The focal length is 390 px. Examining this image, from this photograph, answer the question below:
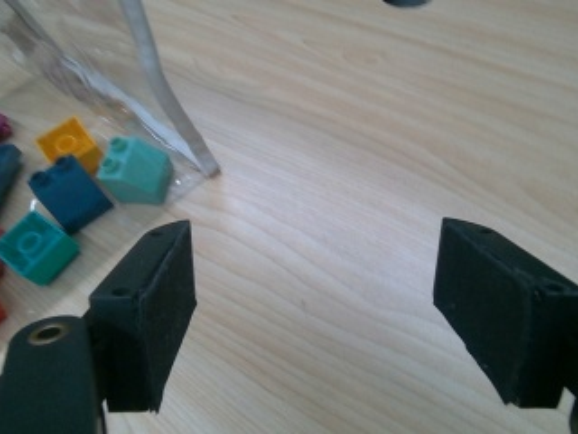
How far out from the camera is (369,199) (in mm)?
245

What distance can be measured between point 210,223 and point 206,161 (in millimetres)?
41

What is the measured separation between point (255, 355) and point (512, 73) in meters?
0.269

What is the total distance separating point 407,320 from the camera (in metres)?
0.207

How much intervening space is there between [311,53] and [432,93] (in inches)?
3.96

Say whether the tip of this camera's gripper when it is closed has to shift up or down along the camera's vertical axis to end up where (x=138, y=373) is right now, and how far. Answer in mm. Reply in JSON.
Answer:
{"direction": "down", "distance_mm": 21}

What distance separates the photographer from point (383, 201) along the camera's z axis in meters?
0.244

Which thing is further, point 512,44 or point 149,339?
point 512,44

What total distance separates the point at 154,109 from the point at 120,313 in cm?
26.2

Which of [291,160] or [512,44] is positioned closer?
[291,160]

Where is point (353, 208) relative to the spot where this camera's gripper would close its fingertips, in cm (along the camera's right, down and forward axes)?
(3.3, -1.2, 13.1)

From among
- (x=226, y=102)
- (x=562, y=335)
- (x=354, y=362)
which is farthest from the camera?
(x=226, y=102)

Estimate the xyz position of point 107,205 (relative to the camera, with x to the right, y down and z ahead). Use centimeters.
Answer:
(-11.7, -0.8, 25.1)

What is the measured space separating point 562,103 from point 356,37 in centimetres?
15.9

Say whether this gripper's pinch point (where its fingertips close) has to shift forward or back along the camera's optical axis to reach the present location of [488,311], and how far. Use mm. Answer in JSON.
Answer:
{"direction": "back", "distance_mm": 33}

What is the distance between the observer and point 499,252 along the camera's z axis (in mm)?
80

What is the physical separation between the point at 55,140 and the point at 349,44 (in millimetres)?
233

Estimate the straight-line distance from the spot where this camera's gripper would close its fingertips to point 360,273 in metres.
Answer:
0.117

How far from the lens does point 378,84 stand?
295 mm

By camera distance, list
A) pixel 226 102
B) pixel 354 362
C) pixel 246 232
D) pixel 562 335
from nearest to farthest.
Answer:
pixel 562 335
pixel 354 362
pixel 246 232
pixel 226 102

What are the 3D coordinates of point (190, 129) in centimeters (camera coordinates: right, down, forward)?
(-5.7, -5.1, 22.6)

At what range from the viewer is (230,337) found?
20.9 cm

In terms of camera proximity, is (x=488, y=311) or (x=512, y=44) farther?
(x=512, y=44)

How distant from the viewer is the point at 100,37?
0.343 metres

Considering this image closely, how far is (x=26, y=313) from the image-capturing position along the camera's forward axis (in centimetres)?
22.3

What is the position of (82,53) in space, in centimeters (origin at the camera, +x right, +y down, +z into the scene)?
(-18.0, -14.2, 33.5)

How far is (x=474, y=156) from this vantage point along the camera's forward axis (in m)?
0.256
